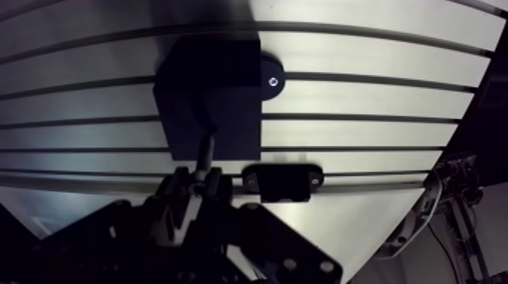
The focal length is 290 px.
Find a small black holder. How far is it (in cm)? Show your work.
Location: (283, 181)
Endpoints: (243, 183), (322, 183)
Span in the image = 322 − 243 = 79 px
Physical span ≈ 10.2 cm
Distance from the camera = focal length × physical span ÷ span in the image = 290 × 10.2 ÷ 79 = 37.4 cm
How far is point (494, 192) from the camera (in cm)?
189.2
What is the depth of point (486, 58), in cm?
22.4
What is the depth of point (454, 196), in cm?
166.2
